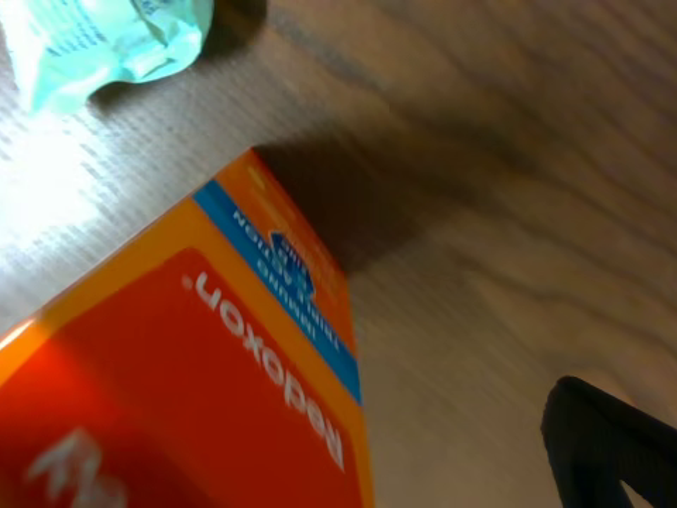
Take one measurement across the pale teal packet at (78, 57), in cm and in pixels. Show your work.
Actual span ≈ 5.9 cm
Edges: (11, 57), (196, 57)
Span in pixels = 196 - 11 = 185 px
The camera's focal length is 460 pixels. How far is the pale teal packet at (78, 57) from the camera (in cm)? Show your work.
Distance from the camera = focal length · actual span / span in pixels = 460 · 5.9 / 185 = 14.7 cm
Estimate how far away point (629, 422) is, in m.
0.074
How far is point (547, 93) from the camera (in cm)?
16.6
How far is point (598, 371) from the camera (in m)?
0.202
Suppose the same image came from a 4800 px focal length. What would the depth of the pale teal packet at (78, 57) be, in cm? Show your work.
Distance from the camera = focal length · actual span / span in pixels = 4800 · 5.9 / 185 = 153.1 cm
